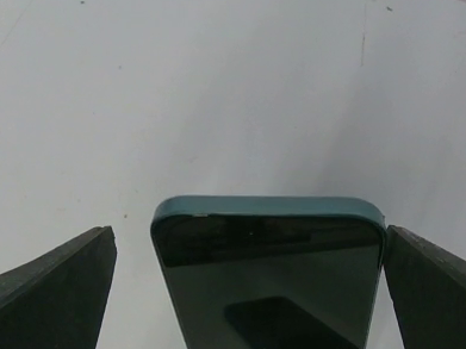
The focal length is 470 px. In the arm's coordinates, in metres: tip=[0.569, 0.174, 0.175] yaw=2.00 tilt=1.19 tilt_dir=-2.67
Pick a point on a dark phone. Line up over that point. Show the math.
Dark phone: pixel (294, 343)
Where the gripper would land: (246, 235)
Gap right in the image: about 0.013 m
Gap up in the image: about -0.034 m
Image right, in the arm's axes = (cos(yaw), sin(yaw)) = (cos(2.00), sin(2.00)) = (-0.416, 0.909)
Image up, in the arm's axes = (-sin(yaw), cos(yaw)) = (-0.909, -0.416)
Move = gap right * image right + gap up * image up = 0.013 * (-0.416, 0.909) + (-0.034) * (-0.909, -0.416) = (0.025, 0.026) m
New position = tip + move = (0.569, 0.174) + (0.025, 0.026) = (0.594, 0.200) m
Distance to move = sqrt(0.025^2 + 0.026^2) = 0.036 m
Already lined up (within 0.02 m)? 0.036 >= 0.02, so no
